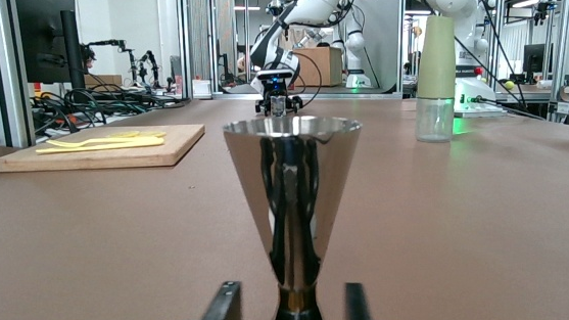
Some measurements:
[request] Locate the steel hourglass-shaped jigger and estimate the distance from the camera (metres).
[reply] (293, 200), 0.13 metres
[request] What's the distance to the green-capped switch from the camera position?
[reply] I'd need a view that shows the green-capped switch, and this one doesn't.
